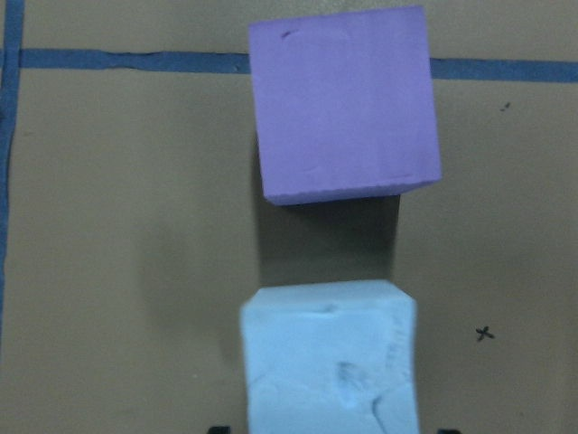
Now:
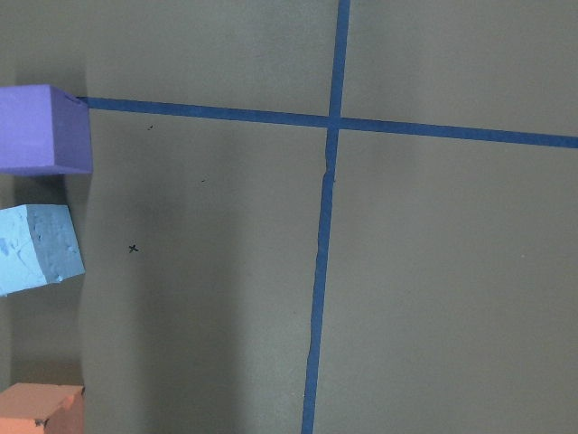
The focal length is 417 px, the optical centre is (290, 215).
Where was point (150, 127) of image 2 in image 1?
[504, 107]
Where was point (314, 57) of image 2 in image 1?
out of view
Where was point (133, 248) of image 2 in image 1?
[484, 332]
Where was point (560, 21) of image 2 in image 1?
out of view
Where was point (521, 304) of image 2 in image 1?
out of view
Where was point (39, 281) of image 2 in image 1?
out of view
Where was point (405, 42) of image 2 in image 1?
out of view
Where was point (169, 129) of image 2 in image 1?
[540, 108]
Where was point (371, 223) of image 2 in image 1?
out of view
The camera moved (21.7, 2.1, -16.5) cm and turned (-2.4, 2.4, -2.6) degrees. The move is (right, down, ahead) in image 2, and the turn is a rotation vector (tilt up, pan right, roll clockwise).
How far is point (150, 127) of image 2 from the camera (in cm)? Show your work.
Match in image 1: (504, 107)
Lens distortion: small
Without the rotation = (504, 107) rotated by (2.4, -2.4, 2.6) degrees = (490, 100)
Shift in x = 490 − 150 = 340 px
Pixels from centre = 490 − 290 = 200 px
Depth = (focal length × move right − pixels from centre × move ahead) ÷ shift = (417 × 21.7 − 200 × (-16.5)) ÷ 340 = (9048.9 − (-3300)) ÷ 340 = 12348.9 ÷ 340 = 36.3 cm
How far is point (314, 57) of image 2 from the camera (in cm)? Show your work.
Match in image 1: out of view, so can't triangulate
Depth by eye ≈ 36.3 cm
